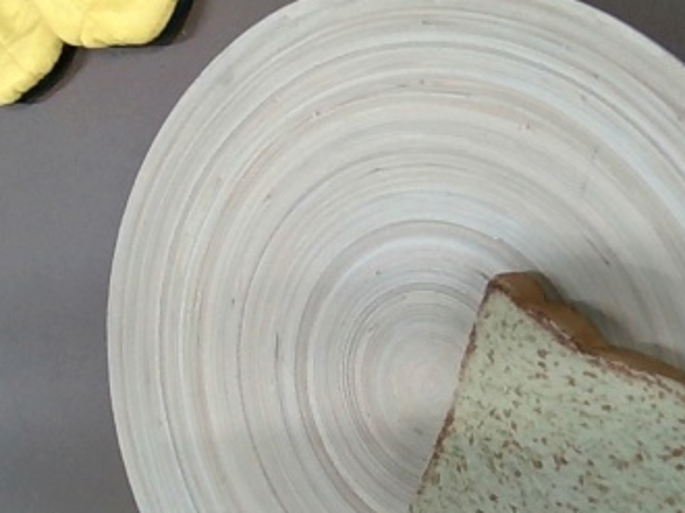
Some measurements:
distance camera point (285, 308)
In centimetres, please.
~34.0 cm.
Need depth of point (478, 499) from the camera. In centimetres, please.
~28.8 cm.
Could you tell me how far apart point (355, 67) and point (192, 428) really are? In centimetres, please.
~17.7 cm.
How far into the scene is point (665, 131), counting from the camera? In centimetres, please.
~23.1 cm.
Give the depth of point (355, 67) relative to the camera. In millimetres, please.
~293 mm.
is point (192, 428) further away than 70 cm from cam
No.
